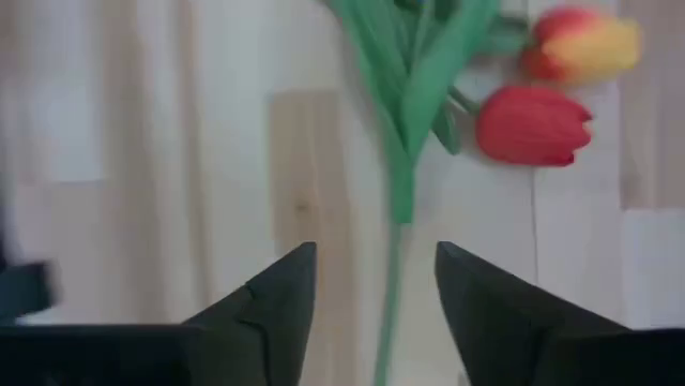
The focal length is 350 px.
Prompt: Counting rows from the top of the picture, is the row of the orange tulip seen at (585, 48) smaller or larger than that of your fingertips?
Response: Smaller

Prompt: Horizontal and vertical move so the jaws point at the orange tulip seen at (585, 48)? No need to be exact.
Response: Right: 9 centimetres and up: 6 centimetres

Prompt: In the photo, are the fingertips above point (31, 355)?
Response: Yes

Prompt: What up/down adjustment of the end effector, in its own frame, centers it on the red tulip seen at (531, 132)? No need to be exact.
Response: Up: 3 centimetres

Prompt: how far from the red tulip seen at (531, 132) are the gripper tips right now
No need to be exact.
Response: 9 centimetres

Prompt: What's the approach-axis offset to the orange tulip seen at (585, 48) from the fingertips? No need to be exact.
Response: 5 centimetres

